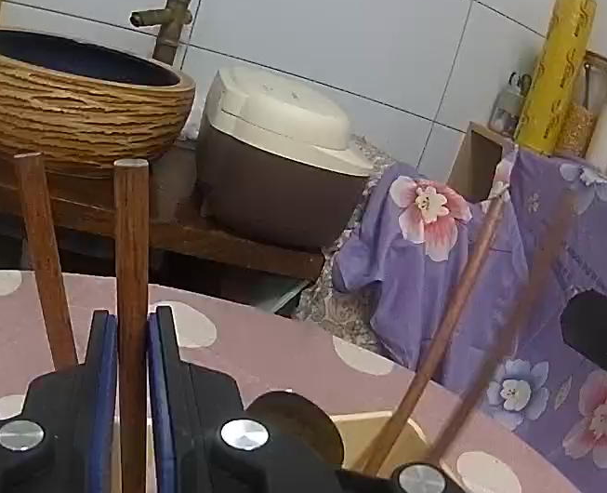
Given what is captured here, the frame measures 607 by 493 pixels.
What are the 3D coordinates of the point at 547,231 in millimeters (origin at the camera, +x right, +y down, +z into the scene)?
(481, -16, 1038)

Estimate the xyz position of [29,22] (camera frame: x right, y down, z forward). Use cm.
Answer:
(-51.0, -42.9, 93.6)

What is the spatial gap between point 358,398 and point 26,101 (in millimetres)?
511

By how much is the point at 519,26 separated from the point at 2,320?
129.6 centimetres

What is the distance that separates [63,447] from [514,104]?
4.369 feet

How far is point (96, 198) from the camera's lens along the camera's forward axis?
2.255 ft

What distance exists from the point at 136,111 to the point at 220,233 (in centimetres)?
19.2

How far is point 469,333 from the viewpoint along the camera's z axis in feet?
2.904

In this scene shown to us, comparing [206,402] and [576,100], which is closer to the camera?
[206,402]

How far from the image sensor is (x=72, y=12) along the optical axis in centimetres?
95.4

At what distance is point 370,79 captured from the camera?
1205 millimetres

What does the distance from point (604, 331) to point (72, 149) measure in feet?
2.172

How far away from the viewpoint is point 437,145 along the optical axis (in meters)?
1.330

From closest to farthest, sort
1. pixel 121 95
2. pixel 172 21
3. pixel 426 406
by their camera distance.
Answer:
pixel 426 406
pixel 121 95
pixel 172 21

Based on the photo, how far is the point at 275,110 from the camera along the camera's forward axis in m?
0.674

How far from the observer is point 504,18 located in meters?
1.239

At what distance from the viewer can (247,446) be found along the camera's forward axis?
0.259 feet

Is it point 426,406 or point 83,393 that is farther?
point 426,406

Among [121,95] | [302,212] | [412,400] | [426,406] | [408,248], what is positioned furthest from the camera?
[408,248]

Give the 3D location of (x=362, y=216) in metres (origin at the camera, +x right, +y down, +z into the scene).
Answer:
(0.091, -0.044, 0.875)

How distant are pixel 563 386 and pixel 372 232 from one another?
439 mm

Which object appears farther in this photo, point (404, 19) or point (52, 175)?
point (404, 19)

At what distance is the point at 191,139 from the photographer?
1.052 m
